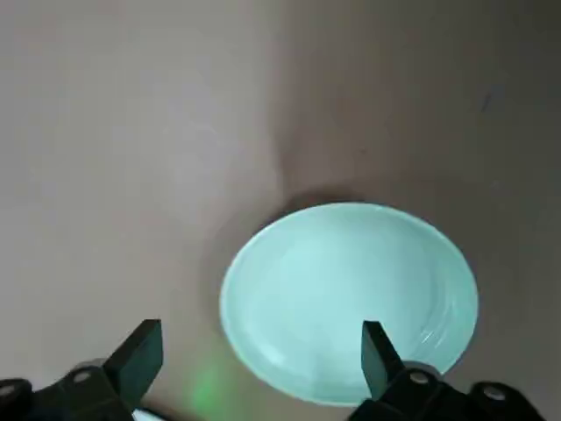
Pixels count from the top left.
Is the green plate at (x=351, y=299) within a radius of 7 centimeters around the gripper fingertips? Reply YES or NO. NO
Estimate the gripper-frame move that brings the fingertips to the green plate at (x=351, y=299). right by 6.5 centimeters / down by 3.8 centimeters / forward by 13.1 centimeters
